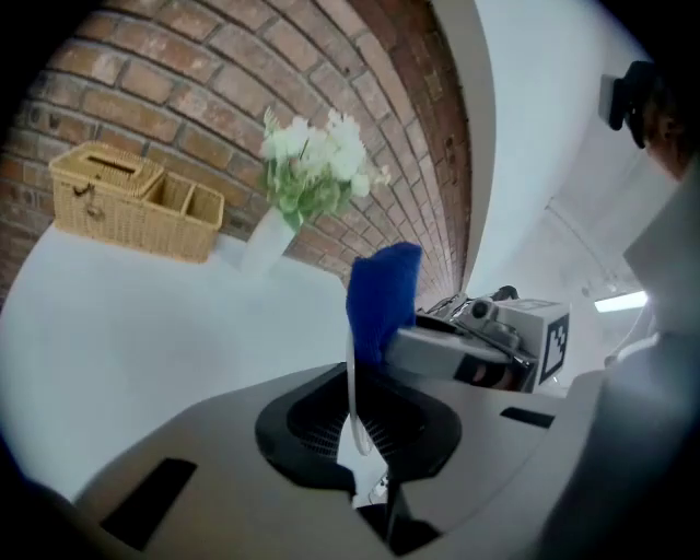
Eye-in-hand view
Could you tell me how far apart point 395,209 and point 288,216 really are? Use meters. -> about 0.452 m
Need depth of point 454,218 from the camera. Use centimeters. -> about 75.7 cm
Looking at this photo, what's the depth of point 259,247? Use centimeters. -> about 29.0 cm
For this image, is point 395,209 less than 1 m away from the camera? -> yes
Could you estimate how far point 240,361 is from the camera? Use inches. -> about 8.4 in
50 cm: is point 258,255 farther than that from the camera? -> no
